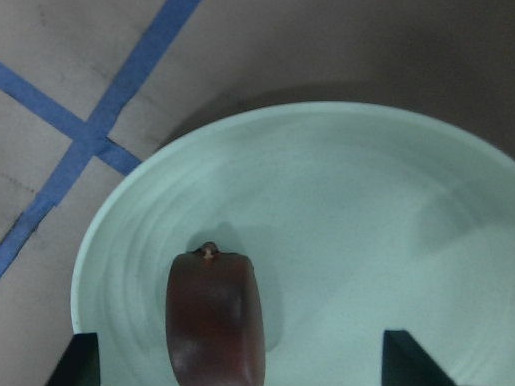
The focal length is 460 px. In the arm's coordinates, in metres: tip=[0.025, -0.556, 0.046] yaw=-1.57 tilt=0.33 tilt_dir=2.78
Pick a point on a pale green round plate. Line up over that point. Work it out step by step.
Pale green round plate: pixel (373, 215)
Spot straight below the gripper: (239, 319)
Offset right in the picture ≈ 0.051 m
Offset up in the picture ≈ 0.028 m
Picture right, in the arm's axes = (cos(yaw), sin(yaw)) = (cos(-1.57), sin(-1.57)) = (0.001, -1.000)
Picture up, in the arm's axes = (-sin(yaw), cos(yaw)) = (1.000, 0.001)
Move = offset right × picture right + offset up × picture up = 0.051 × (0.001, -1.000) + 0.028 × (1.000, 0.001) = (0.028, -0.051) m
New position = tip + move = (0.025, -0.556) + (0.028, -0.051) = (0.053, -0.607) m
Length of the move = √(0.028² + (-0.051)²) = 0.058 m
Lined up before moving (within 0.02 m)? 0.058 ≥ 0.02, so no
